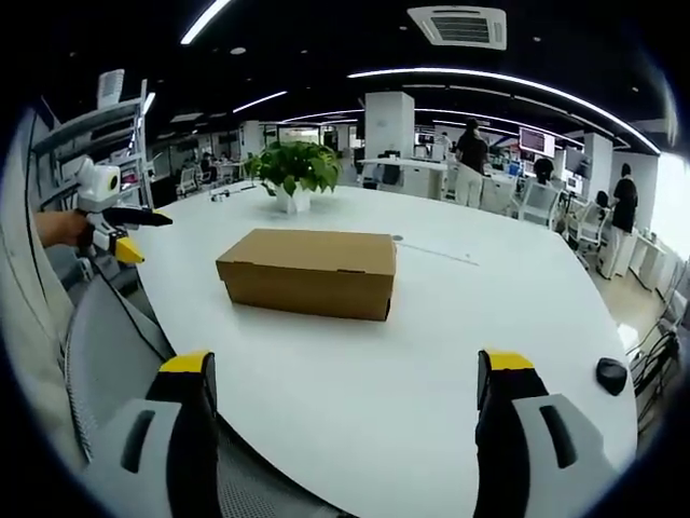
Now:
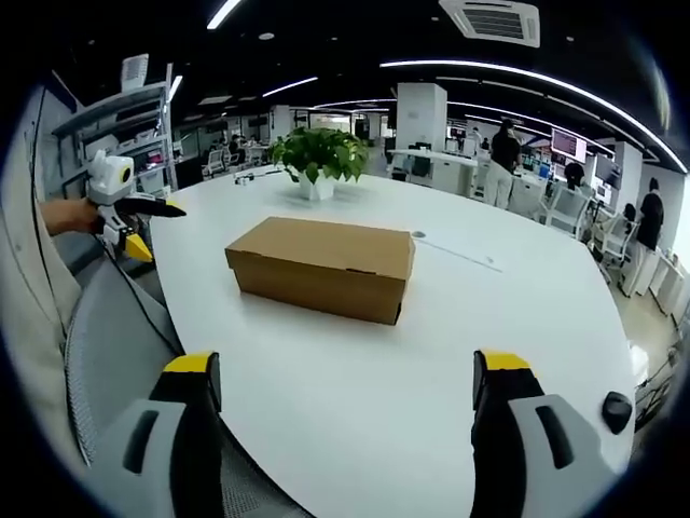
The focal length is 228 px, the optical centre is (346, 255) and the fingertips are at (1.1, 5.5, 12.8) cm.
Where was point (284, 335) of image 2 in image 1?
[279, 339]
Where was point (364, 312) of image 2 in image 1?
[355, 311]
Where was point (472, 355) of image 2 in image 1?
[476, 355]
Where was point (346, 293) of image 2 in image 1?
[336, 294]
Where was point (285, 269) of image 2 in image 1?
[275, 276]
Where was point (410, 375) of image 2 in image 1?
[406, 366]
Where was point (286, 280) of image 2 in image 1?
[278, 286]
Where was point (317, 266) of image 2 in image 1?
[308, 269]
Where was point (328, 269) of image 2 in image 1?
[318, 271]
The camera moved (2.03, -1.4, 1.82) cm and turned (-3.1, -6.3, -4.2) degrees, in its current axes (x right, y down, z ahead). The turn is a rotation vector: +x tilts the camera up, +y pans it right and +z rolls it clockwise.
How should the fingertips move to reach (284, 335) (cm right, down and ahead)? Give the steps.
Match in image 1: (279, 339)
Lens distortion: small
With the camera's turn undone = (279, 339) rotated by (3.1, 6.3, 4.2) degrees = (301, 319)
Parallax in x = 301 − 284 = 17 px
Pixels from centre = 301 − 346 = -45 px
Depth = (focal length × move right − pixels from centre × move ahead) ÷ parallax = (228 × 2.03 − (-45) × 1.82) ÷ 17 = (462.84 − (-81.9)) ÷ 17 = 544.74 ÷ 17 = 32.0 cm
Right of the camera ≈ -9.4 cm
Down from the camera ≈ 12.1 cm
Offset = (right, down, depth) − fingertips = (-9.4, 12.1, 32.0) − (1.1, 5.5, 12.8) = (-10.5, 6.6, 19.2) cm
Between the fingers? no
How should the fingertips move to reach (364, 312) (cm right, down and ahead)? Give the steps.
Match in image 1: (355, 311)
Lens distortion: small
With the camera's turn undone = (355, 311) rotated by (3.1, 6.3, 4.2) degrees = (376, 300)
Parallax in x = 376 − 364 = 12 px
Pixels from centre = 376 − 346 = 30 px
Depth = (focal length × move right − pixels from centre × move ahead) ÷ parallax = (228 × 2.03 − 30 × 1.82) ÷ 12 = (462.84 − 54.6) ÷ 12 = 408.24 ÷ 12 = 34.0 cm
Right of the camera ≈ 2.9 cm
Down from the camera ≈ 8.8 cm
Offset = (right, down, depth) − fingertips = (2.9, 8.8, 34.0) − (1.1, 5.5, 12.8) = (1.8, 3.3, 21.2) cm
Between the fingers? no
